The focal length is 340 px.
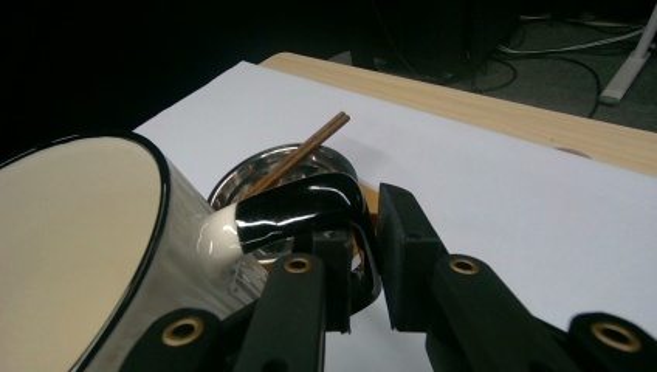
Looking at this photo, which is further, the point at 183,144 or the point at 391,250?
the point at 183,144

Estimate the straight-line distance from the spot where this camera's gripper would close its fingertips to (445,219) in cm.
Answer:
21.3

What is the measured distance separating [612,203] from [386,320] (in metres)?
0.215

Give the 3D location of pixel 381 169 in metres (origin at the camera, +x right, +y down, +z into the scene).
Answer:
(0.058, -0.017, 0.362)

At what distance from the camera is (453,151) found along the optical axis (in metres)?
0.361

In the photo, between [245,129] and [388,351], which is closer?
[388,351]

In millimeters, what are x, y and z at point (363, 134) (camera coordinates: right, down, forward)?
(43, -63, 411)

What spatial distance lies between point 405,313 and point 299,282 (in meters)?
0.028

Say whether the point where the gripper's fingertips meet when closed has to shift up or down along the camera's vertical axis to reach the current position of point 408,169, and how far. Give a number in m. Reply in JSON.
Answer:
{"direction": "up", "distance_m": 0.024}

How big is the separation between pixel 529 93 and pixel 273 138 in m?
1.555

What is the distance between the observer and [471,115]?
1.426ft

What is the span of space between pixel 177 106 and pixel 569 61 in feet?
6.278

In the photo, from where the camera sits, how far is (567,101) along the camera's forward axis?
148.0cm

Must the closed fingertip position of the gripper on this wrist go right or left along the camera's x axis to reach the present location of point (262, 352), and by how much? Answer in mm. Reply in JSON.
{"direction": "left", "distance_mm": 18}

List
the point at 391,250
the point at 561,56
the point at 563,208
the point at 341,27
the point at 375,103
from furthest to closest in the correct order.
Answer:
the point at 561,56
the point at 341,27
the point at 375,103
the point at 563,208
the point at 391,250

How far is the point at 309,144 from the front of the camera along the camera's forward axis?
32.2 cm

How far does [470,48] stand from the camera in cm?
155.9

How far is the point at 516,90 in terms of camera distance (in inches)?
63.04

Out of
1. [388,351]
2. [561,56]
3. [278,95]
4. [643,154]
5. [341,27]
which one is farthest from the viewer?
[561,56]

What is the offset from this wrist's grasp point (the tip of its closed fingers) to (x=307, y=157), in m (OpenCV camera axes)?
(-0.029, -0.035, 0.218)

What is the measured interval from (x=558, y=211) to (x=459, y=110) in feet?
0.662

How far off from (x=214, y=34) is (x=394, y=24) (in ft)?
3.358

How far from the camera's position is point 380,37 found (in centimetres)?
166.8

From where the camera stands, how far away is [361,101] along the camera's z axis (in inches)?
18.23

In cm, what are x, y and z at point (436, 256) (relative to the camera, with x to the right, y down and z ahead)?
(2.3, 1.5, 7.2)

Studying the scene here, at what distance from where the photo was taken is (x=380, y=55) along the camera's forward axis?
1730 millimetres

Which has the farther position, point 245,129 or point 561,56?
point 561,56
